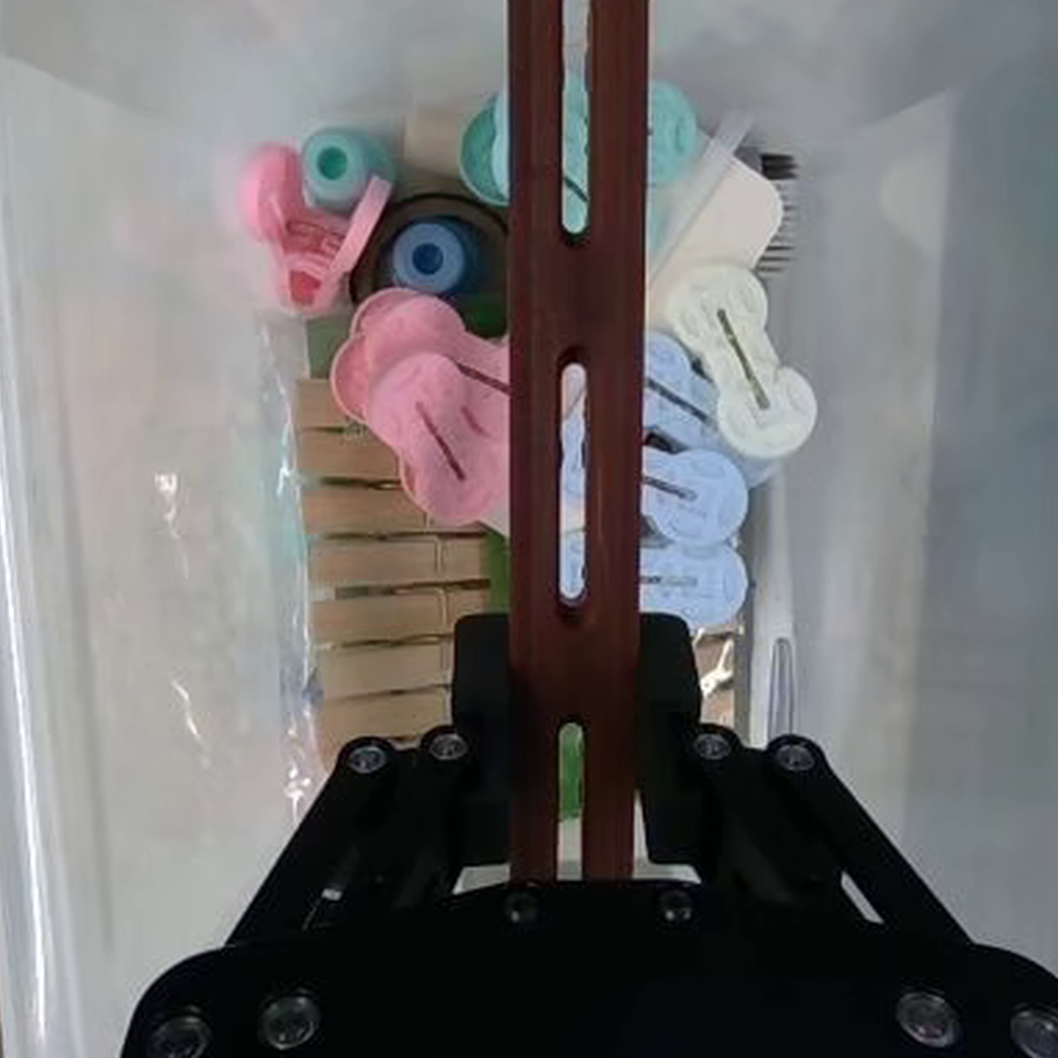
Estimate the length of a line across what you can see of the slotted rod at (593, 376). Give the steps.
Actual span ≈ 1.9 cm
Endpoints: (508, 376), (643, 376)
Span in the image = 643 − 508 = 135 px
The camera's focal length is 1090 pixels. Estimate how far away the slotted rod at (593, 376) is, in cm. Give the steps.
Depth = focal length × actual span / span in the image = 1090 × 1.9 / 135 = 15.3 cm
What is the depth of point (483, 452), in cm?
28.8
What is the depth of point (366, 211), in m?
0.29
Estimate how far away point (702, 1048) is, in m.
0.11
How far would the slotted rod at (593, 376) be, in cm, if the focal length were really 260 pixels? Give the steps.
Depth = focal length × actual span / span in the image = 260 × 1.9 / 135 = 3.7 cm
